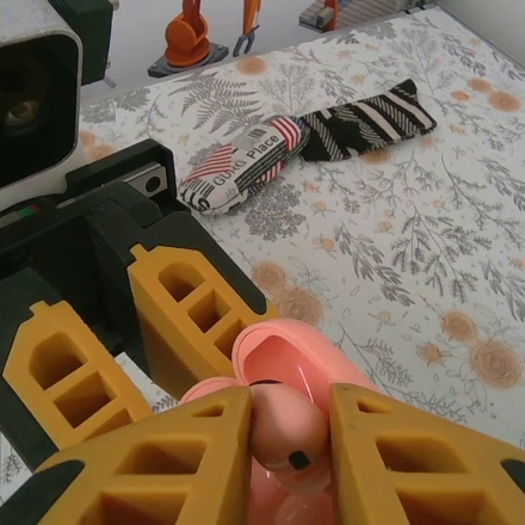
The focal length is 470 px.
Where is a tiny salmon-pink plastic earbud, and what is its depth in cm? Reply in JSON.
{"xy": [290, 444], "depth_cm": 8.3}
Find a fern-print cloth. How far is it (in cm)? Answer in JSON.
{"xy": [481, 259], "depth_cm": 45.3}
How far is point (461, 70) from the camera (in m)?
0.64
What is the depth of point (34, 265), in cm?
12.9
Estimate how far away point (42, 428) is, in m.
0.10
